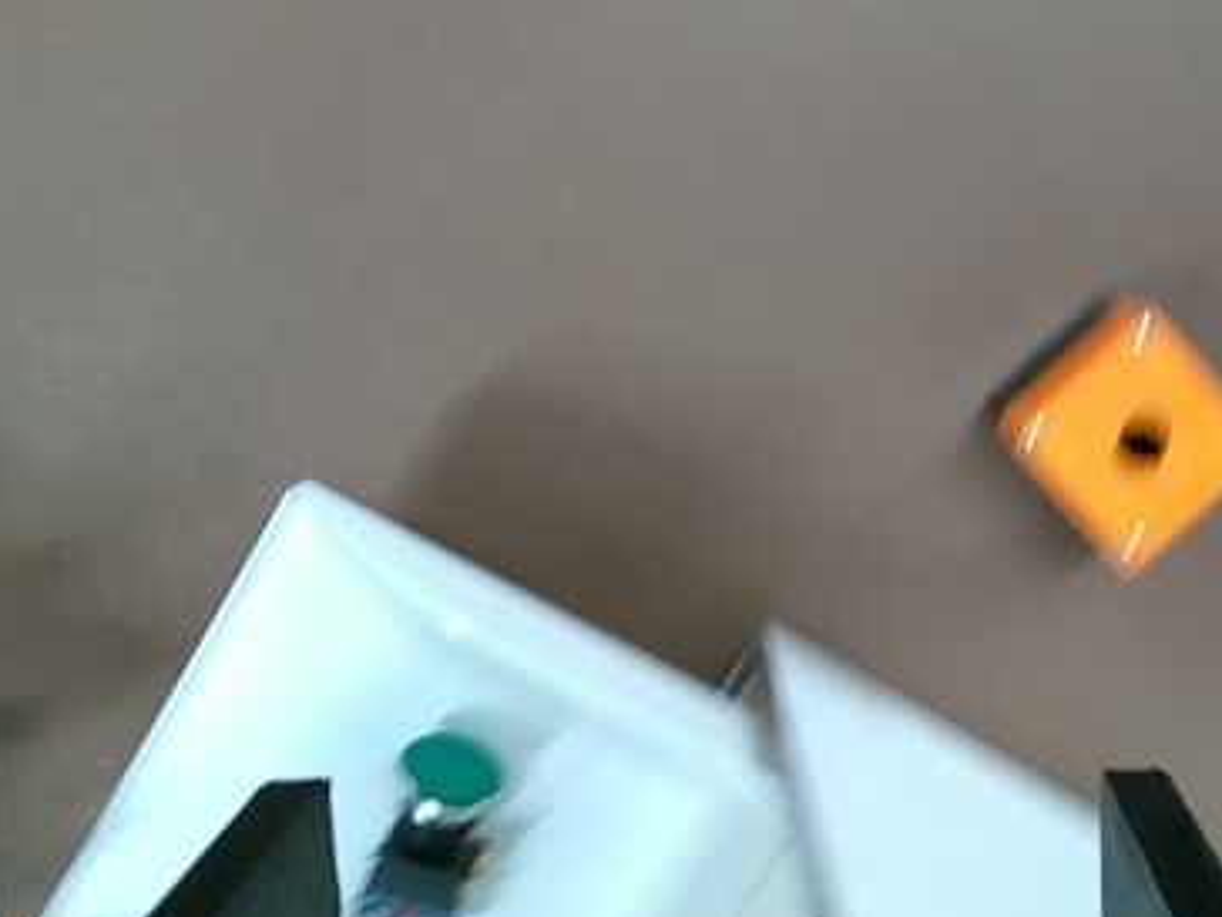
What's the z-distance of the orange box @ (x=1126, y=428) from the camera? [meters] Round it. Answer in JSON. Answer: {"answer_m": 0.52}
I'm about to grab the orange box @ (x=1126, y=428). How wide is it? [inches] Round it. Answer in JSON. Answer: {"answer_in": 3}
